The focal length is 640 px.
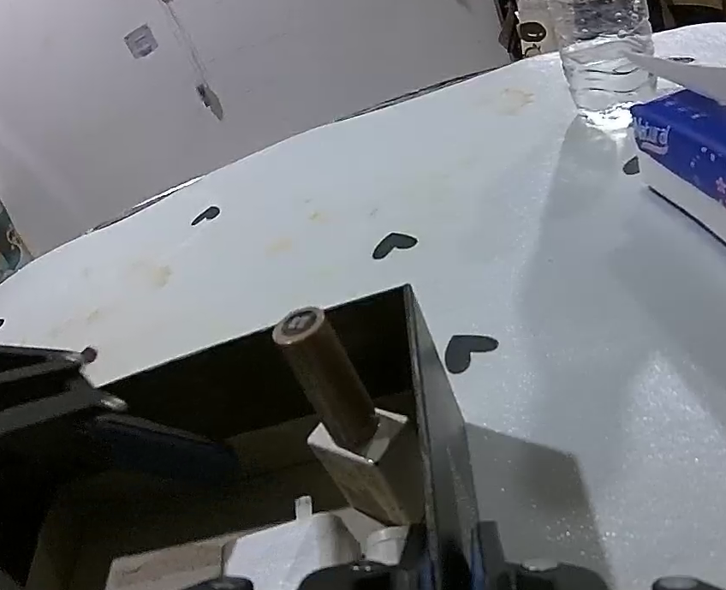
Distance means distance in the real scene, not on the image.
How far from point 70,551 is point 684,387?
10.88 inches

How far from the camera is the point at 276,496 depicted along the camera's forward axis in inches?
9.74

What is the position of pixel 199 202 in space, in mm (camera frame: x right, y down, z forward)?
(-151, -87, 571)

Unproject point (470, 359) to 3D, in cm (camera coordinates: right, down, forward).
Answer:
(4.6, 2.8, 27.3)

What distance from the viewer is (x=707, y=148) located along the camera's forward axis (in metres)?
0.248

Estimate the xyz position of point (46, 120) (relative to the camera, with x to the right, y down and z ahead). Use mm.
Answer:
(-679, -385, 1210)

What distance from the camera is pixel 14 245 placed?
4.291 feet

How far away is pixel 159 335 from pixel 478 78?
14.44 inches

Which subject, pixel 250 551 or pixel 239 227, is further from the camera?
pixel 239 227

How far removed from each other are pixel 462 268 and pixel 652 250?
3.87 inches

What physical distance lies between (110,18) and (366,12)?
50.2cm

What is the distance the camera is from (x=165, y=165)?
4.182 feet

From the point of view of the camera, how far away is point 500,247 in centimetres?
33.4

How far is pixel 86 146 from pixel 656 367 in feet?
4.228

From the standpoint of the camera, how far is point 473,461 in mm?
229

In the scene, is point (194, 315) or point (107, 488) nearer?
point (107, 488)

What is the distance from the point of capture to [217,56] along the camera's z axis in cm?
116.9

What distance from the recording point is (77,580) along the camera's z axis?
25.0 cm

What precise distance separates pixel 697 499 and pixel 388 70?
1.130 m

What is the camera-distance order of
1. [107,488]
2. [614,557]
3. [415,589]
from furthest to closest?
[107,488] → [614,557] → [415,589]

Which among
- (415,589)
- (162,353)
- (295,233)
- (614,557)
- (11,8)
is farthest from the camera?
(11,8)

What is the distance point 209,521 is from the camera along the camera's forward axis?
25.0cm

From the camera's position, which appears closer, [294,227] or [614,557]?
[614,557]
